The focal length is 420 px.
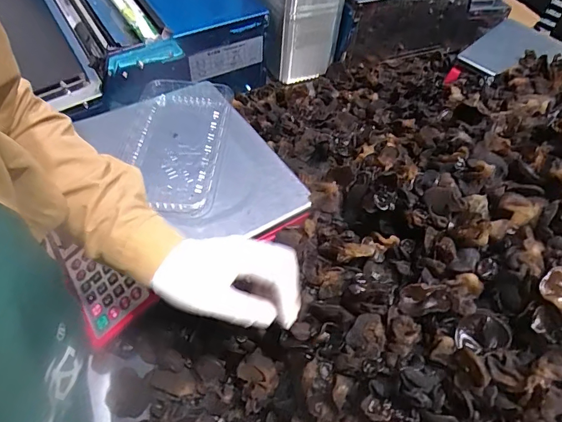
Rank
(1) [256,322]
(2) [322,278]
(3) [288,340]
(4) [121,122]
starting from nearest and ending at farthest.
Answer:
(1) [256,322]
(3) [288,340]
(2) [322,278]
(4) [121,122]

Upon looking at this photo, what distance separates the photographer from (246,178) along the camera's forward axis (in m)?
0.555

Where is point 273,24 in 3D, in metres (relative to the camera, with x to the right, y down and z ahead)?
(-0.015, -0.355, 0.798)

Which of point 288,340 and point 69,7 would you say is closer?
point 288,340

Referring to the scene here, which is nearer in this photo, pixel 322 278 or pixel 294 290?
pixel 294 290

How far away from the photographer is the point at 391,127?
2.140 feet

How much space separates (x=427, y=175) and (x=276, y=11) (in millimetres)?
477

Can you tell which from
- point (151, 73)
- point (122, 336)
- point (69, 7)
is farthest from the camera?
point (69, 7)

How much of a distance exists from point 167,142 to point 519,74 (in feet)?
2.068

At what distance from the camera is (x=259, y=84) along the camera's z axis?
843 mm

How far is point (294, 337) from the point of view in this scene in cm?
42.0

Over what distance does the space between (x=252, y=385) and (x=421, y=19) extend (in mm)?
796

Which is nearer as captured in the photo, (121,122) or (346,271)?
(346,271)

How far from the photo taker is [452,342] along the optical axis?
0.360 m

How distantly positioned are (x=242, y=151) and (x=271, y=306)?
0.913 feet

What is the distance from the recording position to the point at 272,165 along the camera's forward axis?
0.571 meters

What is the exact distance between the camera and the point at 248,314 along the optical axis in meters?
0.355

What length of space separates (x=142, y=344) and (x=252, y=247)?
243mm

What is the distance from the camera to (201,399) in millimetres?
469

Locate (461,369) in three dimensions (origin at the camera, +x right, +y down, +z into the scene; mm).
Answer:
(149, 131, 345)

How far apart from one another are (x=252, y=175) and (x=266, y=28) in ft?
1.061

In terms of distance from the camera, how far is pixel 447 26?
916 millimetres

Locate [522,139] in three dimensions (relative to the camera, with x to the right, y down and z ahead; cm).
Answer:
(28.8, -8.6, 49.4)
